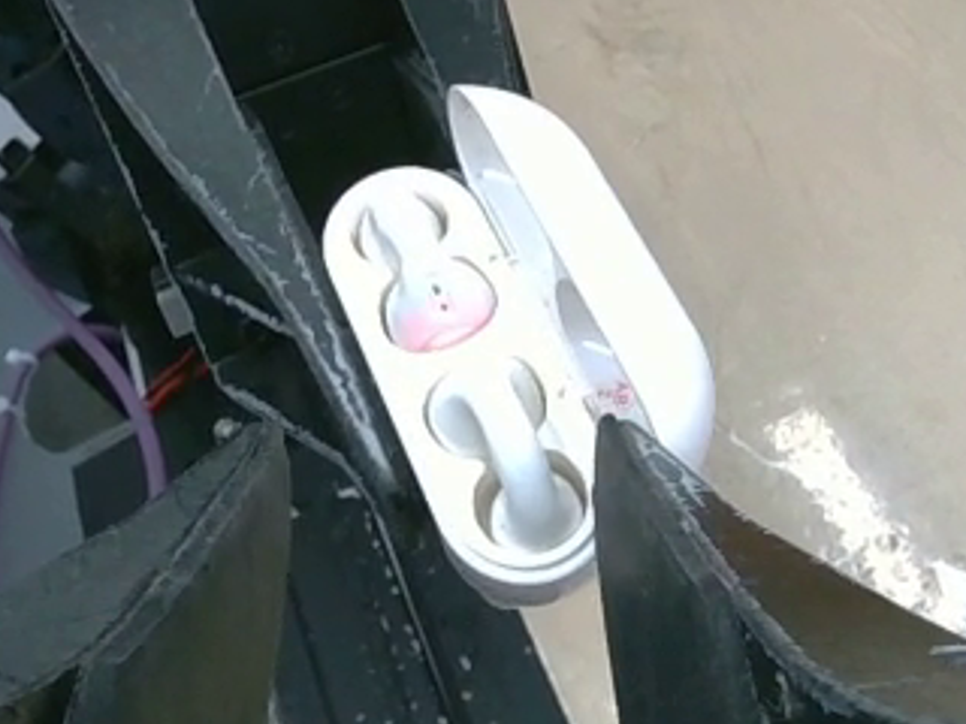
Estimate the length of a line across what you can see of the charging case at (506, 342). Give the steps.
Real size ≈ 3.9 cm
Endpoints: (390, 412), (652, 257)
Size in pixels = √((652 − 390)² + (412 − 257)²) = 304 px
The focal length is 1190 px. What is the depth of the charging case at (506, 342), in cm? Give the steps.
Distance = focal length × real size ÷ size in pixels = 1190 × 3.9 ÷ 304 = 15.3 cm
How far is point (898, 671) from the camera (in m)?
0.070
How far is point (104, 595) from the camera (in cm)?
8.8
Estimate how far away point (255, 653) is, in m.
0.123
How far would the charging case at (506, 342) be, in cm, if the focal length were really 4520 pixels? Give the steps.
Distance = focal length × real size ÷ size in pixels = 4520 × 3.9 ÷ 304 = 58.0 cm
